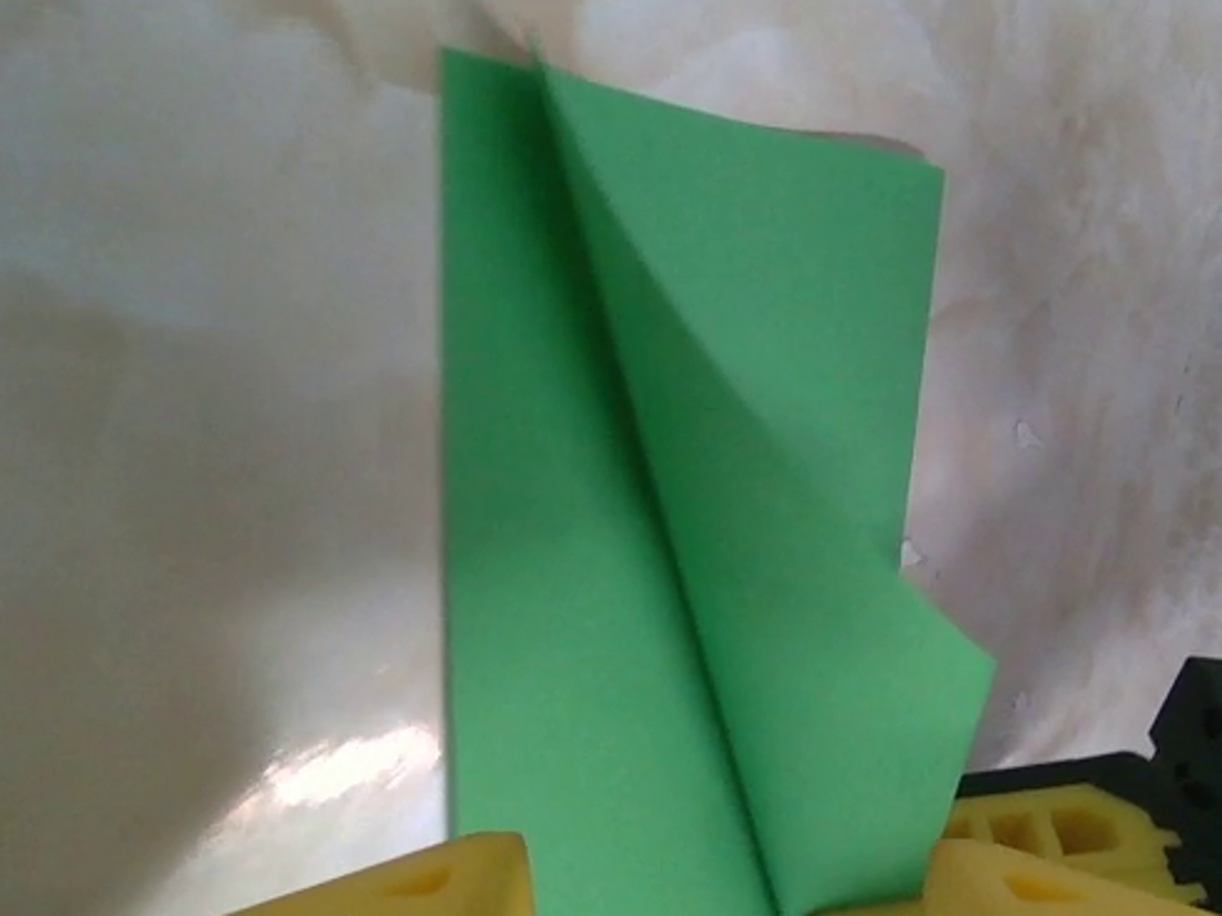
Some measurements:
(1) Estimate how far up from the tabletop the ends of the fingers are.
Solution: 4.1cm
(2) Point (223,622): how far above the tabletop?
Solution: 0.0cm
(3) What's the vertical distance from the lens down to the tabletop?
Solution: 9.4cm
